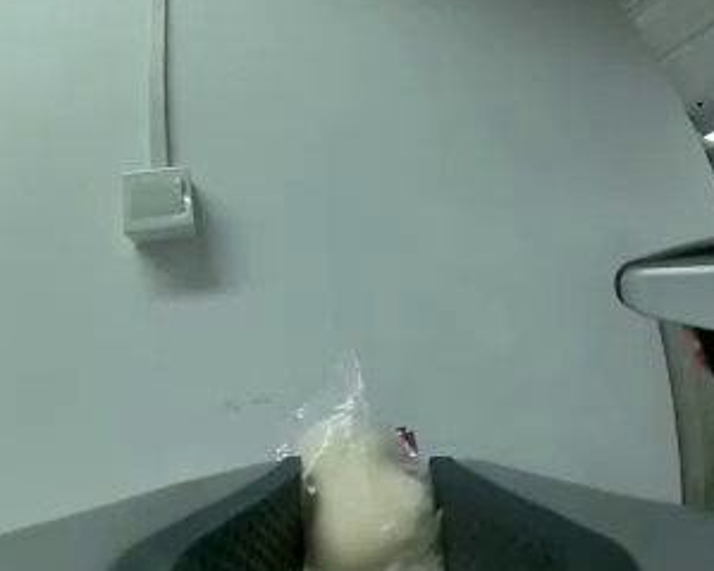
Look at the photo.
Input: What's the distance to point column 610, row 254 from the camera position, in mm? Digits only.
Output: 704
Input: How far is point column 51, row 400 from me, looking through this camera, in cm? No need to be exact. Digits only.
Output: 35
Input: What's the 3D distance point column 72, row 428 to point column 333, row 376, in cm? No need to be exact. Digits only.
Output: 33
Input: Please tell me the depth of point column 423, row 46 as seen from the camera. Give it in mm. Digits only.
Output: 656
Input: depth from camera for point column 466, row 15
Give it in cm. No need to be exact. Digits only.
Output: 74
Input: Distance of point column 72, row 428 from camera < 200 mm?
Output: No.
